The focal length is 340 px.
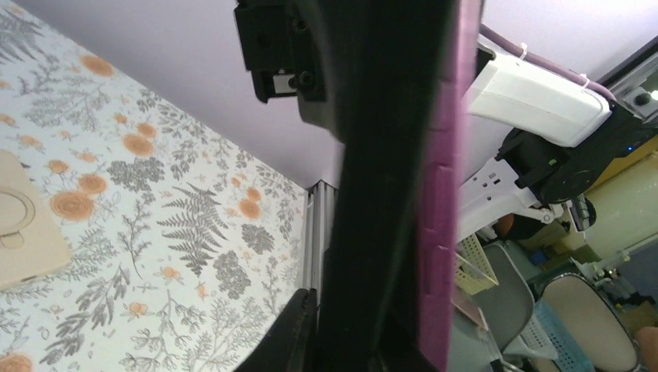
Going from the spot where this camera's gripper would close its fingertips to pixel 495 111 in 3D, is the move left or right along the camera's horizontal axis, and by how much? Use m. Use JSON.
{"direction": "right", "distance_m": 0.141}

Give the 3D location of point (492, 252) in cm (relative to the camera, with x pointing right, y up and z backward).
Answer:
(50.8, -21.1, -104.9)

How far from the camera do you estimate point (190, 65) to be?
0.634 meters

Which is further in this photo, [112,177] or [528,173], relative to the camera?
[112,177]

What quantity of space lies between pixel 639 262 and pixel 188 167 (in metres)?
3.868

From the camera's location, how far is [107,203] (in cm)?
40.6

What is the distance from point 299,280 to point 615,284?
361.7cm

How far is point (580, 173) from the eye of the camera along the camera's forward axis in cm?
36.8

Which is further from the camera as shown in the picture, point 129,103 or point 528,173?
point 129,103

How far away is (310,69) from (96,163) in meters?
0.419

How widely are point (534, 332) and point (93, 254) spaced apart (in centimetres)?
131.4

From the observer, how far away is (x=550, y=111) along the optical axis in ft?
1.012

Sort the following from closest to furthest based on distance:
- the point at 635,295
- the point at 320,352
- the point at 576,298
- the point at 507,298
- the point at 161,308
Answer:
the point at 320,352
the point at 161,308
the point at 507,298
the point at 576,298
the point at 635,295

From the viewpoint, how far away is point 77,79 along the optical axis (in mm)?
498

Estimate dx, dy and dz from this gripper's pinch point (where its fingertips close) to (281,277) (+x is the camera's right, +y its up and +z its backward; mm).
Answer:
(-78, -110, -427)

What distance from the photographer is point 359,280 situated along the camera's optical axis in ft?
0.183

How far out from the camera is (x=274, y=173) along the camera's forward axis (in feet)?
2.281

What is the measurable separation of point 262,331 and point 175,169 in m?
0.276

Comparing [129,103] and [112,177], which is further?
[129,103]

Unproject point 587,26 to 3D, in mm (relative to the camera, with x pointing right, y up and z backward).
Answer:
(472, 291, -611)

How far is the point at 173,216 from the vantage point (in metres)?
0.460

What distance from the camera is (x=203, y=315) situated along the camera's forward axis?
0.399m

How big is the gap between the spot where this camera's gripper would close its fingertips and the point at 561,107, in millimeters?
318

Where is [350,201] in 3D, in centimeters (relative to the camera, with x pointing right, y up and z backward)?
(0.3, -0.3, -5.2)

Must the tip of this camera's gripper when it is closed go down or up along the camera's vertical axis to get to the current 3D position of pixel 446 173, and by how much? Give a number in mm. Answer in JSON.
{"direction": "up", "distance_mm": 36}

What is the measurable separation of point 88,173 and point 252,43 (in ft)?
1.262

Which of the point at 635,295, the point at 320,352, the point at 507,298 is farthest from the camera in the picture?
the point at 635,295
